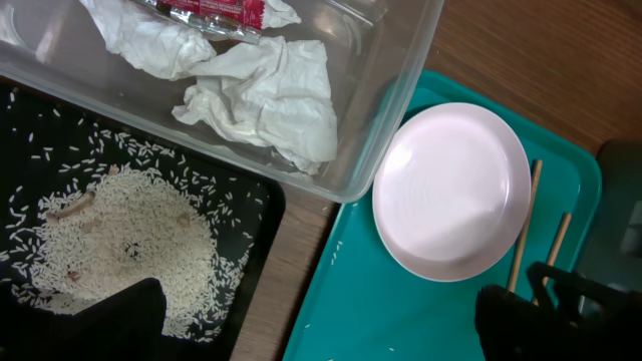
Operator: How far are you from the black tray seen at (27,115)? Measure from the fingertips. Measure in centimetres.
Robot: 30.4 cm.
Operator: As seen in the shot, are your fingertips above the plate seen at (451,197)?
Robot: No.
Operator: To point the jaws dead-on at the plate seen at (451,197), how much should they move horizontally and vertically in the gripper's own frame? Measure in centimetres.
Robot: 14.2 cm to the right, 10.0 cm down.
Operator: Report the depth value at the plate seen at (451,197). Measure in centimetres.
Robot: 35.7 cm.
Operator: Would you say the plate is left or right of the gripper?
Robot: Right.
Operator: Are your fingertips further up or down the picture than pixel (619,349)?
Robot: Up.
